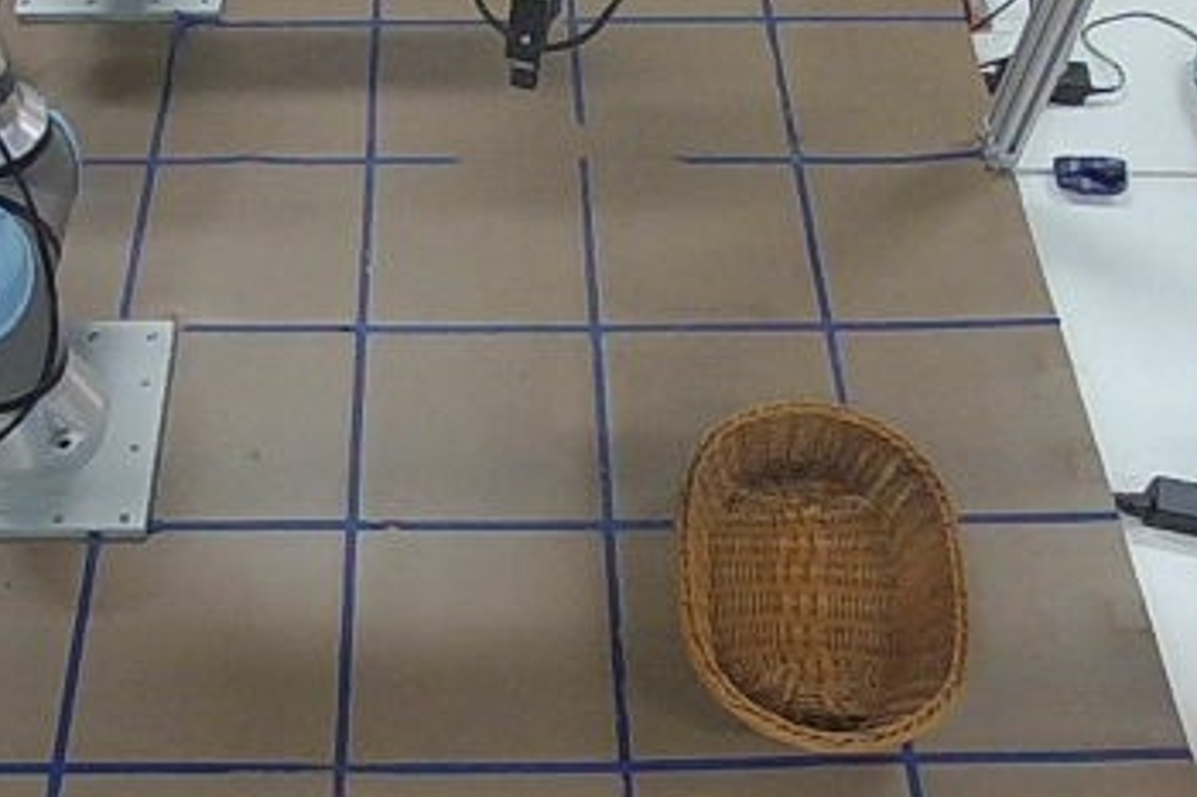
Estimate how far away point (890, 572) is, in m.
1.13
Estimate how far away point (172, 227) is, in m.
1.37
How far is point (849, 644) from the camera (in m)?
1.10
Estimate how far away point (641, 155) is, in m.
1.42
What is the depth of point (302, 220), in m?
1.38
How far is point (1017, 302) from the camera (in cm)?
130.9
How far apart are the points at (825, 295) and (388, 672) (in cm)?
61.8
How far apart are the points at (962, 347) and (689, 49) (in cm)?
52.0
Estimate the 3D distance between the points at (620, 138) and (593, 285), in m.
0.23
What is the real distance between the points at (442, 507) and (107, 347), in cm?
38.9
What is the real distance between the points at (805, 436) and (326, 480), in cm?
45.2
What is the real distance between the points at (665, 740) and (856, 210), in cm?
67.7
